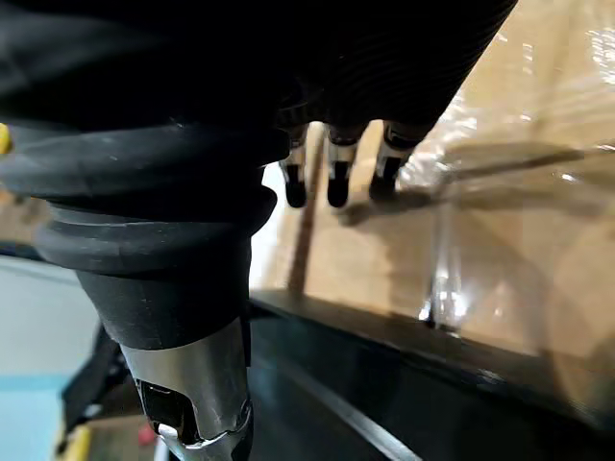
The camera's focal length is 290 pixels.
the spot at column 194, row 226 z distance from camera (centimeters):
6
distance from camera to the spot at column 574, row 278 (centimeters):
15
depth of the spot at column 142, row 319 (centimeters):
7
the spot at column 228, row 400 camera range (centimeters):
9
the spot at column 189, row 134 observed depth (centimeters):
5
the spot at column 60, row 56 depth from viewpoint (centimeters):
4
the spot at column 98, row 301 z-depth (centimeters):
7
